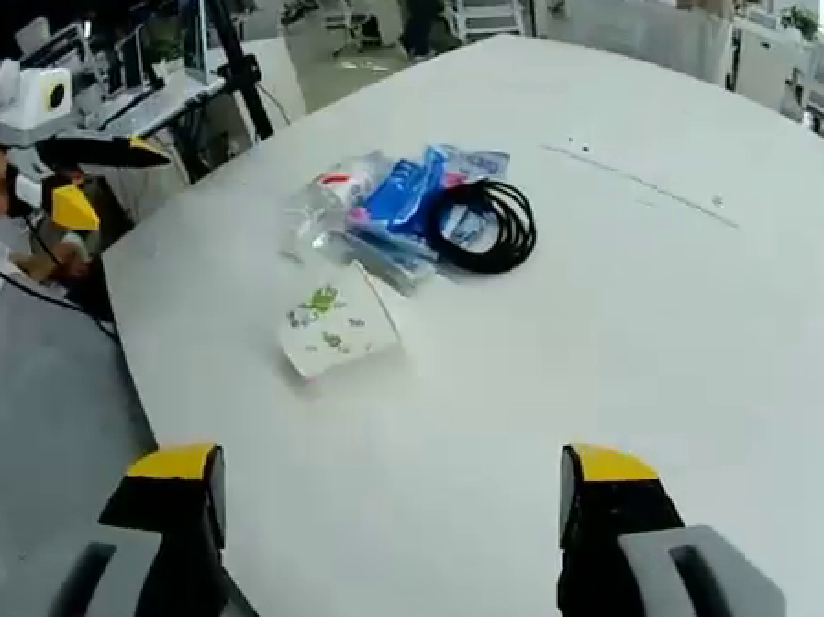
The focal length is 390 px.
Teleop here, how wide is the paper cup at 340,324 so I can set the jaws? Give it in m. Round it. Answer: about 0.08 m
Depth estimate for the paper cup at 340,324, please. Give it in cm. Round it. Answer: about 27 cm
